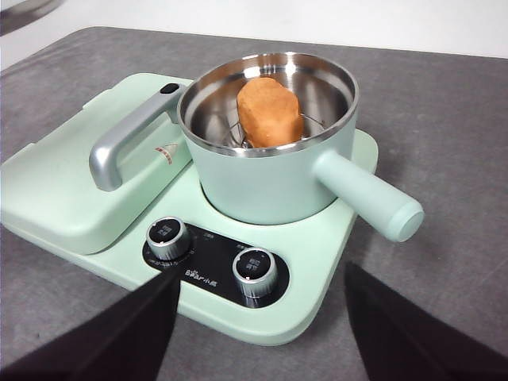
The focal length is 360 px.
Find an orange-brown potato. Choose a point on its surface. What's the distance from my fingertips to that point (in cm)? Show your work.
Where the fingertips would meet: pixel (263, 275), depth ≈ 12.3 cm
Orange-brown potato: pixel (268, 107), depth ≈ 30.6 cm
Forward = object depth - fingertip depth = 30.6 - 12.3 = 18.3 cm
Right of the fingertips ≈ 0.6 cm
Down from the fingertips ≈ -10.0 cm
Straight-line distance = √(forward² + right² + down²) = √(18.3² + 0.6² + (-10.0)²) = 20.9 cm
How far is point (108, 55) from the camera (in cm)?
78.6
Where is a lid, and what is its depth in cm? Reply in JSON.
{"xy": [53, 204], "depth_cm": 32.6}
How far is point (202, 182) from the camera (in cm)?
33.8
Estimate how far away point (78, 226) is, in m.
0.305
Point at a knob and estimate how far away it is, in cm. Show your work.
Pixel: (255, 267)
Edge pixels: (254, 248), (254, 297)
Span in the image = 297 - 248 = 49 px
Actual span ≈ 3.7 cm
Distance from the camera = focal length · actual span / span in the image = 360 · 3.7 / 49 = 27.2 cm
